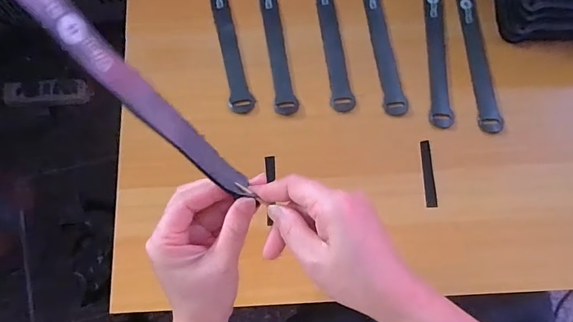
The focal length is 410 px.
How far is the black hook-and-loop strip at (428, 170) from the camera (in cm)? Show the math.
Endpoints: (424, 140), (432, 208)
Physical span ≈ 6.9 cm
Span in pixels = sqrt((432 - 424)^2 + (208 - 140)^2) = 68 px
Depth = focal length * physical span / span in pixels = 410 * 6.9 / 68 = 41.6 cm
